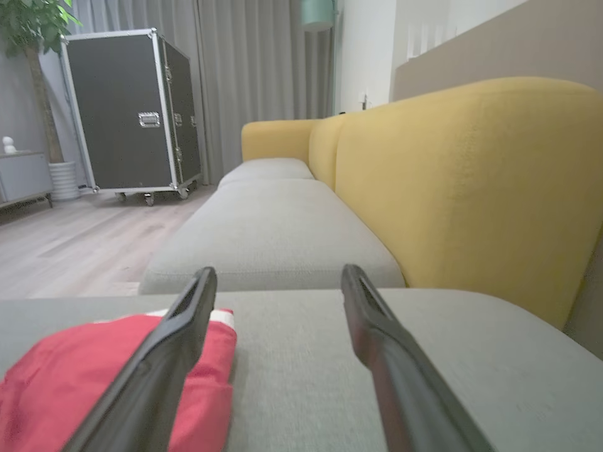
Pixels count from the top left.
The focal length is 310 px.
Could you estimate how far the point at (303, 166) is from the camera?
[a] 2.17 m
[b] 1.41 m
[a] 2.17 m
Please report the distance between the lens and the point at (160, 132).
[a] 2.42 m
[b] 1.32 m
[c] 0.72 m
[a] 2.42 m
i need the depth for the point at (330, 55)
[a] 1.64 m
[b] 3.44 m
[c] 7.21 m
[b] 3.44 m
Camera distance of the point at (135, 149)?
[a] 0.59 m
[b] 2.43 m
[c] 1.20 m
[b] 2.43 m
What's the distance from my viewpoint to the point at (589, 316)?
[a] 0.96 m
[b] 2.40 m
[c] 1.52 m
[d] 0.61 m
[d] 0.61 m
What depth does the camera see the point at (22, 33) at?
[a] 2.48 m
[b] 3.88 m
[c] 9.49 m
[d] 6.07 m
[a] 2.48 m
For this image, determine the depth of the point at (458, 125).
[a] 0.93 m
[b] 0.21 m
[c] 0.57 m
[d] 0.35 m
[c] 0.57 m
